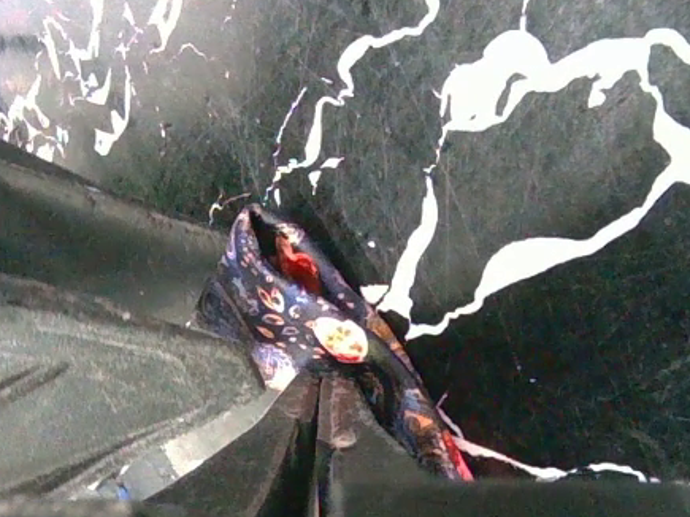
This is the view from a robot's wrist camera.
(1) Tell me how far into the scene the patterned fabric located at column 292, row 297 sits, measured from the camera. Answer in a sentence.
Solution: The camera is separated from the patterned fabric located at column 292, row 297 by 0.138 m.
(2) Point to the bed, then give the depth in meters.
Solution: I can't answer that: there isn't a bed in the photo.
